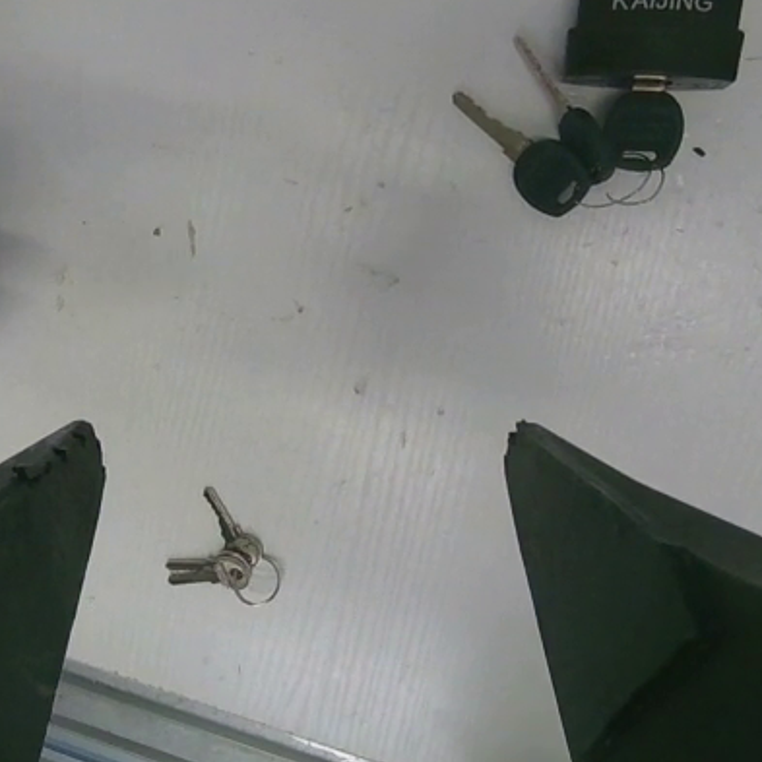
After a vertical cut through the gripper's center, which piece, left or right, should I keep to get rid of the key near column 553, row 183?
Options: left | right
left
Starting from the centre of the picture, which direction leads toward the key near column 553, row 183, right or left?
Options: right | left
right
